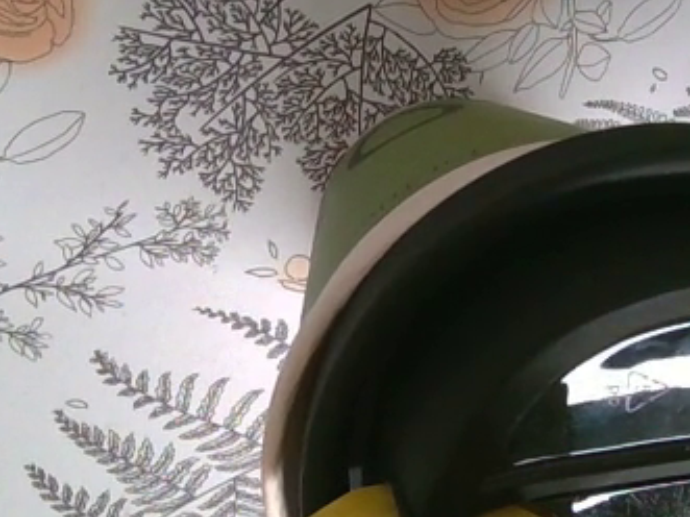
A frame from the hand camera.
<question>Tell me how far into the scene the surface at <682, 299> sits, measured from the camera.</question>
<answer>About 3.0 in.</answer>
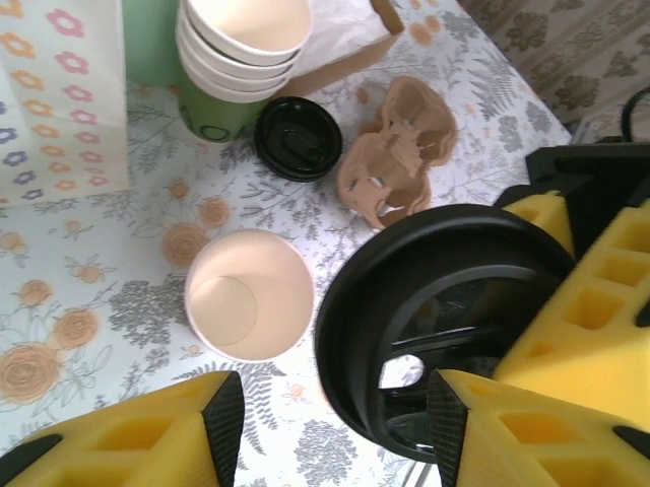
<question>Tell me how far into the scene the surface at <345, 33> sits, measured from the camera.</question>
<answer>About 17.7 in.</answer>
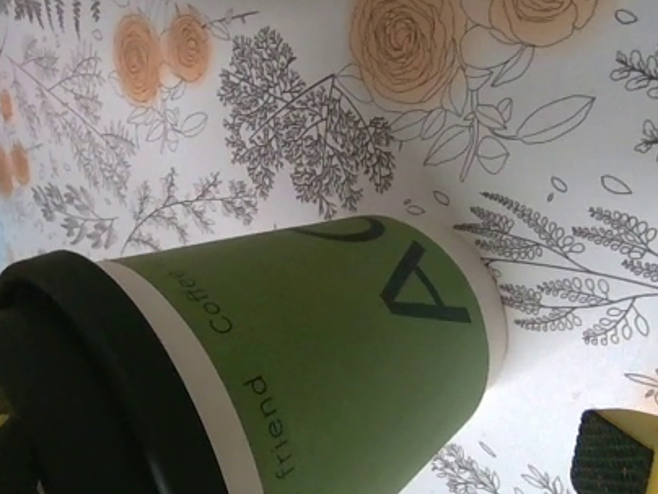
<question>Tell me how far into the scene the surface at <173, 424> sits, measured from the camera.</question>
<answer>About 3.8 in.</answer>
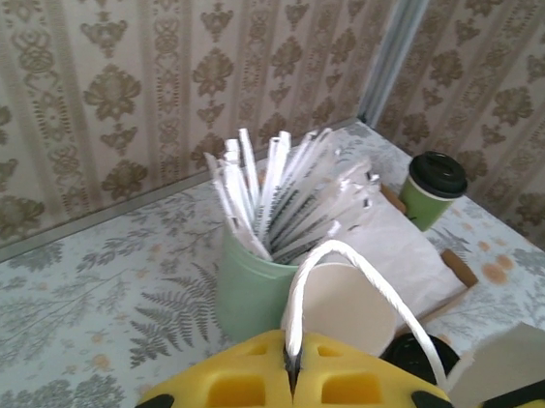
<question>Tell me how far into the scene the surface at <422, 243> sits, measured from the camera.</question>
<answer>About 20.5 in.</answer>
